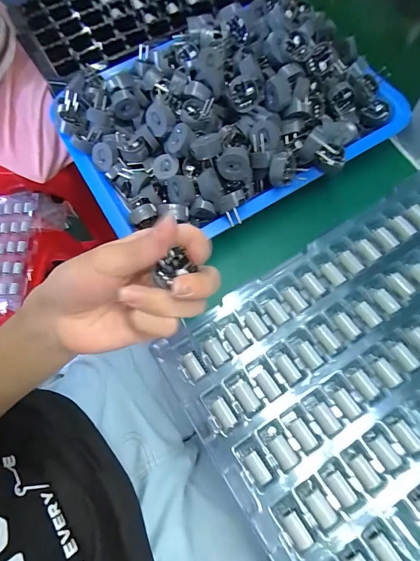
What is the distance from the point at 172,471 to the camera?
35.3 cm

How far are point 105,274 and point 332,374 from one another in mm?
180

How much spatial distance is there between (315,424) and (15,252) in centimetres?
62.2

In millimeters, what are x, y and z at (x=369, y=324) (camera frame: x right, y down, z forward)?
(128, 36, 258)

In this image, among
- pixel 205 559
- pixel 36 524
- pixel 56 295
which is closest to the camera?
pixel 56 295

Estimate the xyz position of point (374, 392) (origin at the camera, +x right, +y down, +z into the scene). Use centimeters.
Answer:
(12.4, 8.5, 23.9)

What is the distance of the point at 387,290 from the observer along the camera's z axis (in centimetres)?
26.7

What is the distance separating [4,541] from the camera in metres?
0.235

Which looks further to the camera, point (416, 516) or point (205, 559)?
point (205, 559)

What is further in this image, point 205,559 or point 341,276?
point 205,559

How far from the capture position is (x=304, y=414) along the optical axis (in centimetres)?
23.6

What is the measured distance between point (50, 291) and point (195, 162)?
187 millimetres

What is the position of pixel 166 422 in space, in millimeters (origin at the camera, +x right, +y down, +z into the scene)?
(-54, 176, 393)

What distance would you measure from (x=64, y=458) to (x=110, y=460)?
0.050 m

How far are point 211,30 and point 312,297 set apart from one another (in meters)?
0.301

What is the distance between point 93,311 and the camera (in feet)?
0.703

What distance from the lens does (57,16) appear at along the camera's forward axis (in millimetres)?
471

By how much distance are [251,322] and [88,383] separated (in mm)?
266

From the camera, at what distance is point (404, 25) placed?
624mm

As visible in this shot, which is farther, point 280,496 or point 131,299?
point 280,496

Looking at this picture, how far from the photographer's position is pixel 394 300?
26.4 centimetres

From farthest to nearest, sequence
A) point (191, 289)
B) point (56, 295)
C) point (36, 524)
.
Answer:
point (36, 524), point (56, 295), point (191, 289)

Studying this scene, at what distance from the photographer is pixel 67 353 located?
0.766 feet
